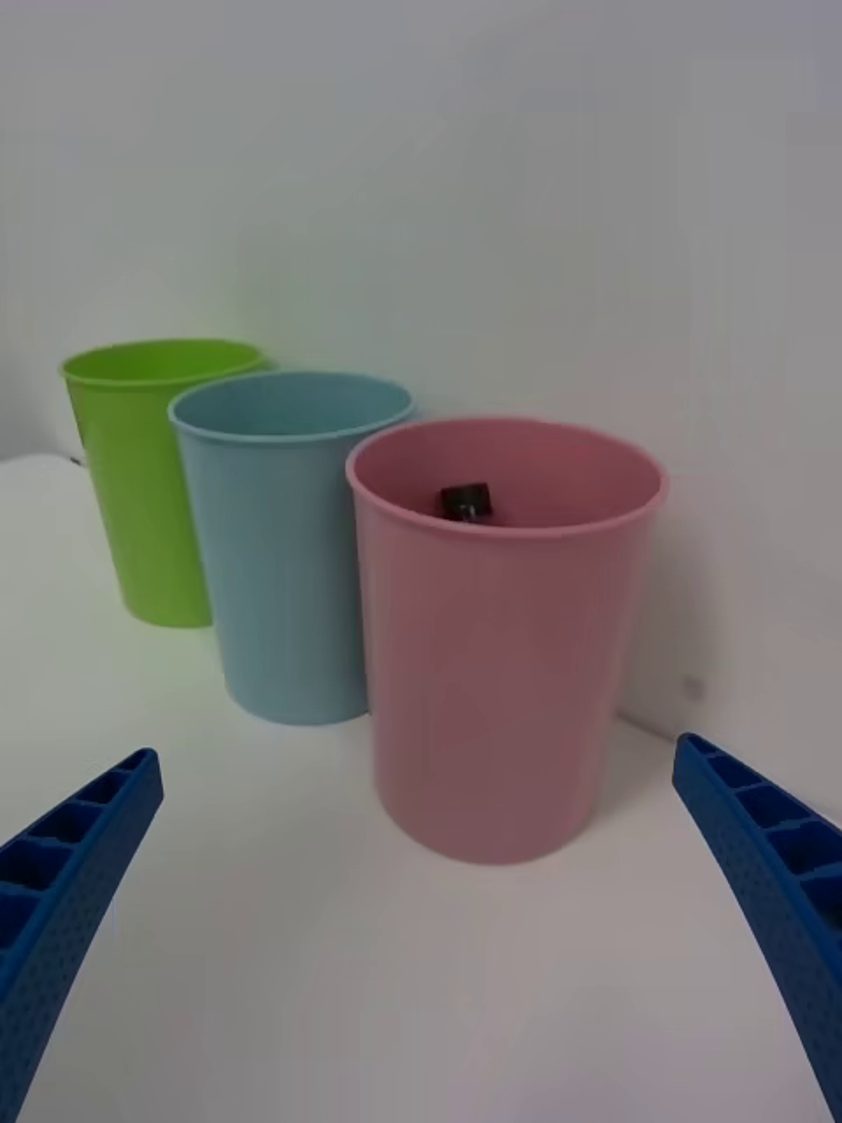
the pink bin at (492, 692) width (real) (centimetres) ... 13.9
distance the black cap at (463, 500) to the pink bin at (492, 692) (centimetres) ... 14.1
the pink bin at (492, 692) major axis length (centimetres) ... 26.6
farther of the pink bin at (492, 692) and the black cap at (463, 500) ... black cap
